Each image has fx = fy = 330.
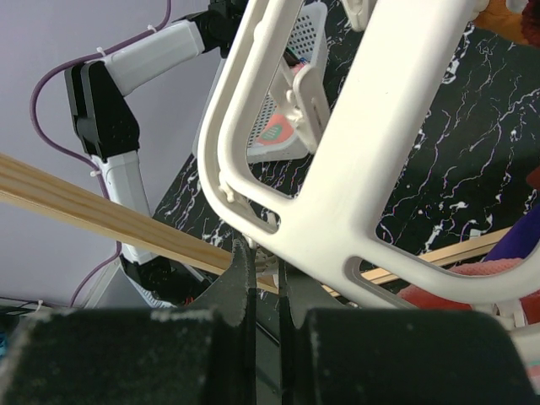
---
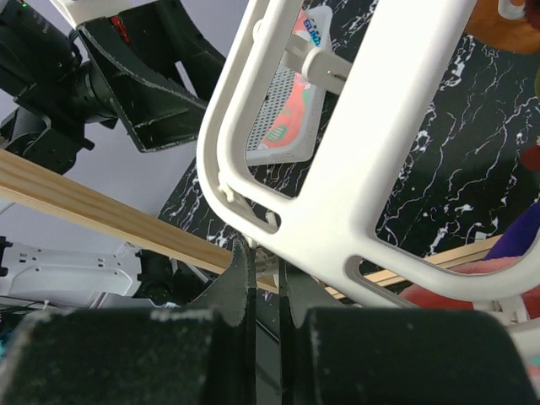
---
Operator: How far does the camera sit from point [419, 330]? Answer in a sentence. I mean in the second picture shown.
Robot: The range from the camera to point [419, 330] is 33 millimetres.
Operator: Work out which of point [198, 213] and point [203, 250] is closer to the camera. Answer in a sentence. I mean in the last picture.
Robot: For point [198, 213] versus point [203, 250], closer to the camera is point [203, 250].
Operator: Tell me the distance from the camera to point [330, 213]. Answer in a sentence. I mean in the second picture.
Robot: The distance from the camera to point [330, 213] comes out to 103 millimetres.
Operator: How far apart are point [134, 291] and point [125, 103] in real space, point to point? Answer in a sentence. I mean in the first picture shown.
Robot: The Euclidean distance from point [134, 291] to point [125, 103] measures 491 millimetres.
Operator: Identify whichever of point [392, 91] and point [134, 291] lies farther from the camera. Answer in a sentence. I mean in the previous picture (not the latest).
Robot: Comparing how far point [392, 91] and point [134, 291] are from the camera, the farther is point [134, 291].
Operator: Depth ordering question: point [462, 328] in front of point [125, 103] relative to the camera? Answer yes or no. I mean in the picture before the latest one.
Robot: yes
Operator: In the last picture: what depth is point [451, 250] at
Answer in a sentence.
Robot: The camera is separated from point [451, 250] by 464 millimetres.
